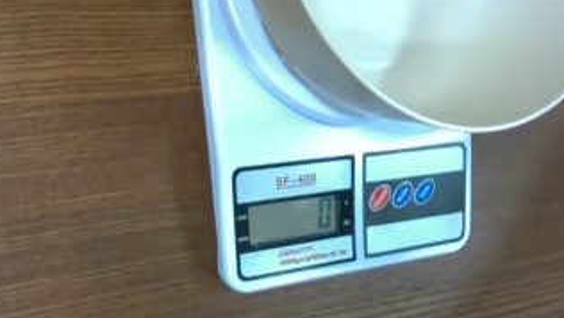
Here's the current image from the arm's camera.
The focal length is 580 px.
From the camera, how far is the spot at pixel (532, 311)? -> 38.3 cm
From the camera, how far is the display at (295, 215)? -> 28.7 cm
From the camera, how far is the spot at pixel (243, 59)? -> 27.0 cm
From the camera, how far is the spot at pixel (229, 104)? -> 27.1 cm
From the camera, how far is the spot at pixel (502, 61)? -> 28.7 cm
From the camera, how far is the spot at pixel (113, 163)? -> 26.6 cm
